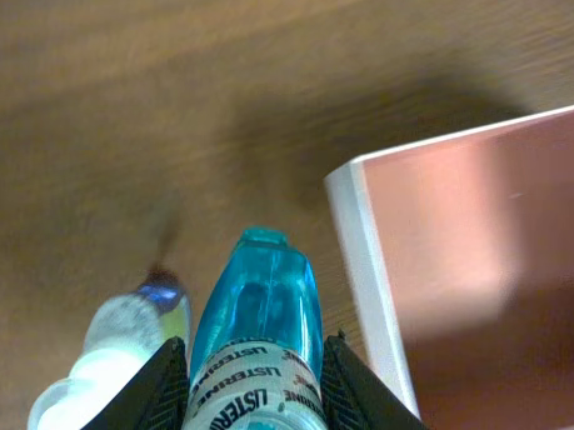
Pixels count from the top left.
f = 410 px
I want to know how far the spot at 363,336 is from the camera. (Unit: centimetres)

32.8

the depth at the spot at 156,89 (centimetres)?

32.5

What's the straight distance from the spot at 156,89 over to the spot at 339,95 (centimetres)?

14.9

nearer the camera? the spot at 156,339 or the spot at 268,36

spot at 156,339

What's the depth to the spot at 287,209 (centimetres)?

32.9

